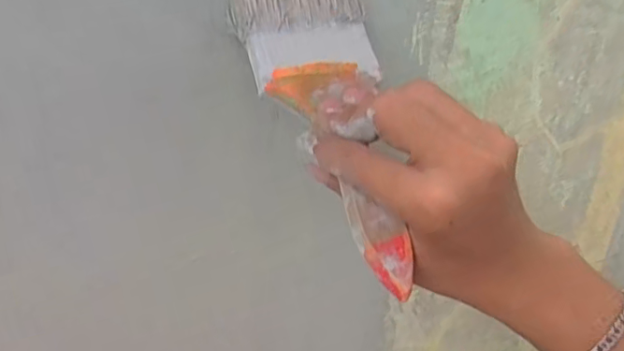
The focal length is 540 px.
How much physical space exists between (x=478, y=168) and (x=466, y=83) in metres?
0.194

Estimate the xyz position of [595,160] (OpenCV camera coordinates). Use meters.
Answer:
(0.255, -0.012, 0.492)

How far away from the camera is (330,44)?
30.2cm

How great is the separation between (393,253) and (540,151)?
265mm

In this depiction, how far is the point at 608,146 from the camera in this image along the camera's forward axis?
1.627ft

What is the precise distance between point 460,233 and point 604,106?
318 millimetres

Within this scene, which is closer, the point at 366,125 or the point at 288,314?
the point at 366,125

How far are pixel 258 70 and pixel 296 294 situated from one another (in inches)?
7.13

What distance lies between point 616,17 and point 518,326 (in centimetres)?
29.7

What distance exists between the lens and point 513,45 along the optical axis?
15.77 inches

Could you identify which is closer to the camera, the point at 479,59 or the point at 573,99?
the point at 479,59

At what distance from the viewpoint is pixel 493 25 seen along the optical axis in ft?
1.271

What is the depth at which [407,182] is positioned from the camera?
22.7 centimetres

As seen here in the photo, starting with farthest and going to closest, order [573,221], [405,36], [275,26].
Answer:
[573,221]
[405,36]
[275,26]

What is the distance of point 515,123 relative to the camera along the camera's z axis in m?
0.434

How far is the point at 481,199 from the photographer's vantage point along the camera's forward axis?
226mm

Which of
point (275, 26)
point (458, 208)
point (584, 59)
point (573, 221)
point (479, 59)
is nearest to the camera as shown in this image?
point (458, 208)

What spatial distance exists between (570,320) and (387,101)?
13.7cm

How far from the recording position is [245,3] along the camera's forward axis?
0.968ft

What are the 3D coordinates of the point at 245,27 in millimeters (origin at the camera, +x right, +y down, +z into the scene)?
(-35, -77, 295)

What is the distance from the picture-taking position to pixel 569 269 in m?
0.266

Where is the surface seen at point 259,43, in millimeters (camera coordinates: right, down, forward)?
(-27, -67, 289)
